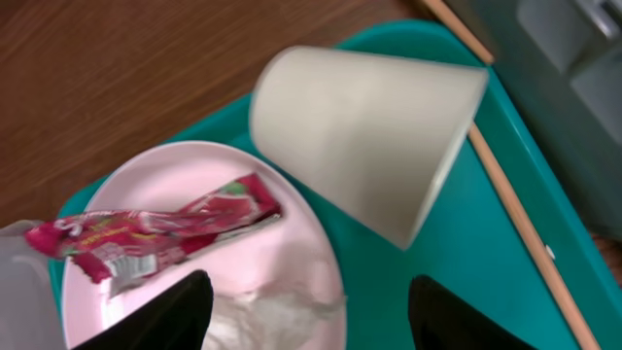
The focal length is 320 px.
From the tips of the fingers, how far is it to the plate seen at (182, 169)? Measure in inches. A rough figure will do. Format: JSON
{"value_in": 5}

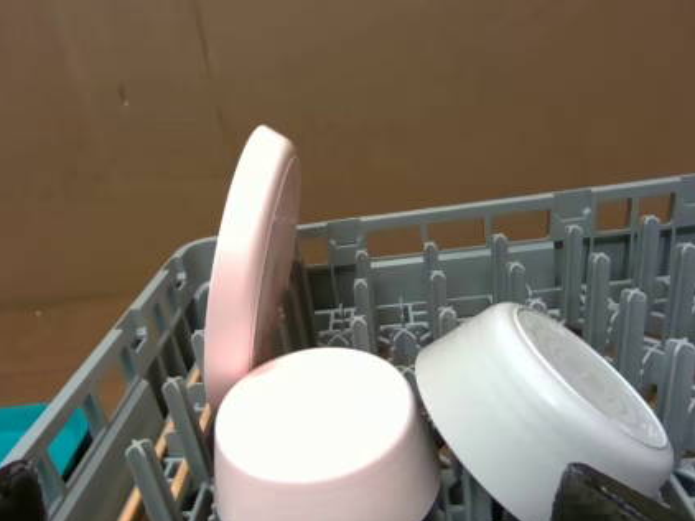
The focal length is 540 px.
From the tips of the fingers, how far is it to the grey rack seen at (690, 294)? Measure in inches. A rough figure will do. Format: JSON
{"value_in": 15}

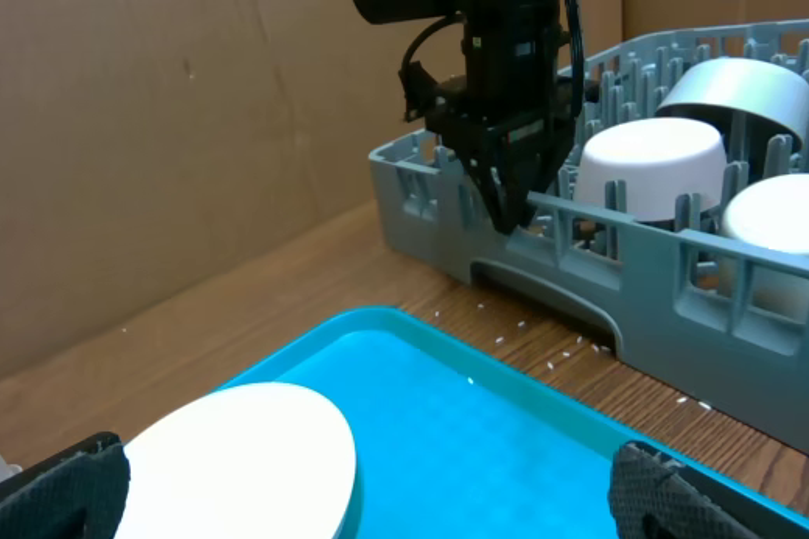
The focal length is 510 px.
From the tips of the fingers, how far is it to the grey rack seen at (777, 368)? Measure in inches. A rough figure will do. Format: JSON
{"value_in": 10}

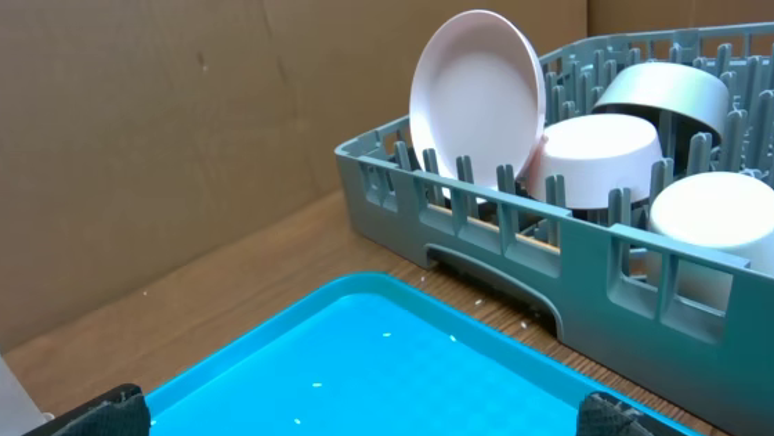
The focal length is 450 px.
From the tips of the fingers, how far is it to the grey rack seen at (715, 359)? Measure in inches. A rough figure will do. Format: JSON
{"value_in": 9}

